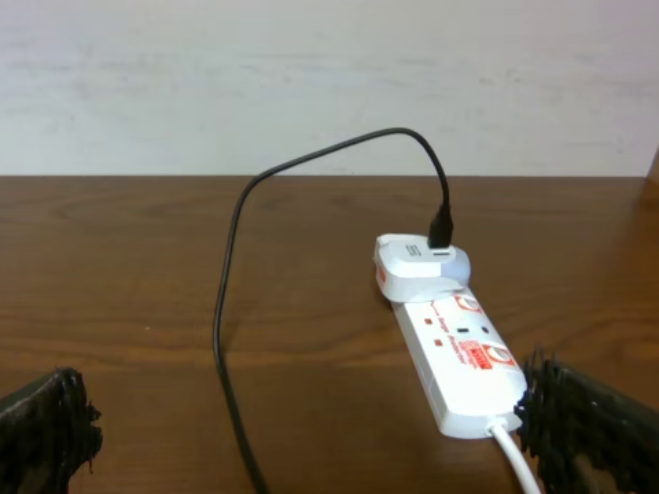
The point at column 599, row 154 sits 65.0 centimeters from the camera.
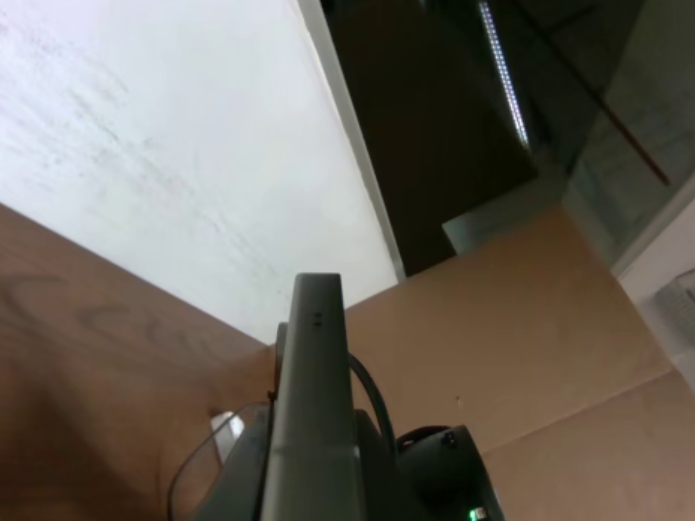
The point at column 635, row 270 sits 229.6 centimeters from the camera.
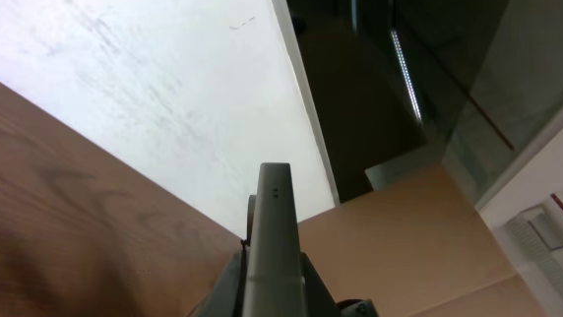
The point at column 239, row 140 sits 66.3 centimeters from the camera.
